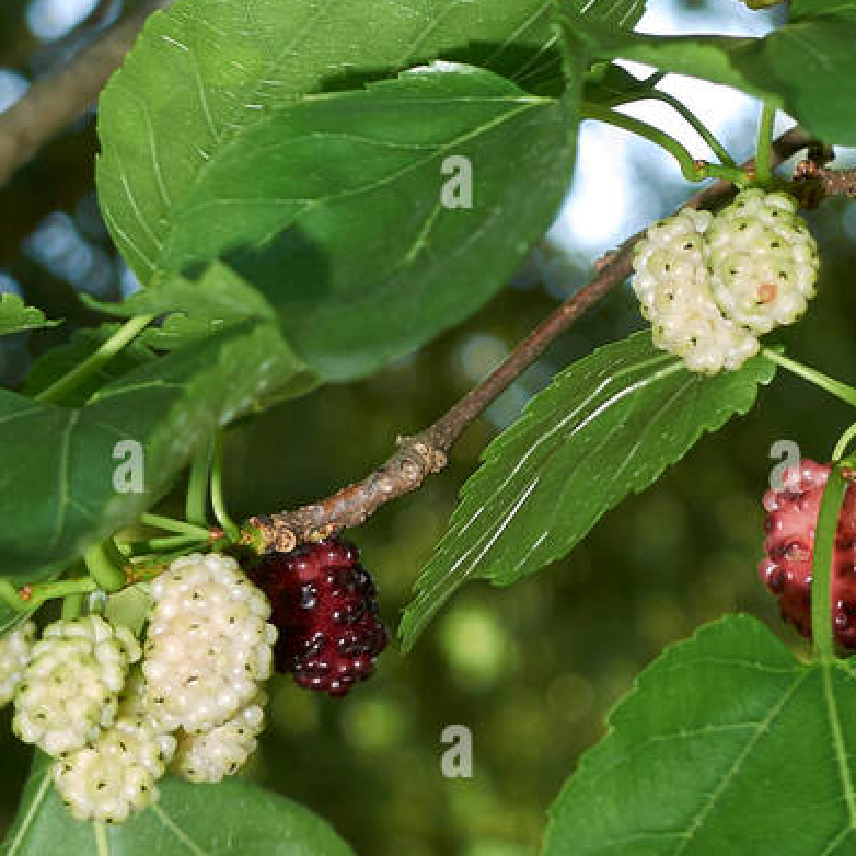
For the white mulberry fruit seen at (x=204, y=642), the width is 0.5 inches.
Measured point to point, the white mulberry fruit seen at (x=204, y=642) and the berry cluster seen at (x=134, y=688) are 0.5 inches apart.
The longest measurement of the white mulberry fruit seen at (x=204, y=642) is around 0.8 inches.
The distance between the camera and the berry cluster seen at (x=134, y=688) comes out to 14.2 inches.
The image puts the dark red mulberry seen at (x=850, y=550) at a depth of 15.1 inches.
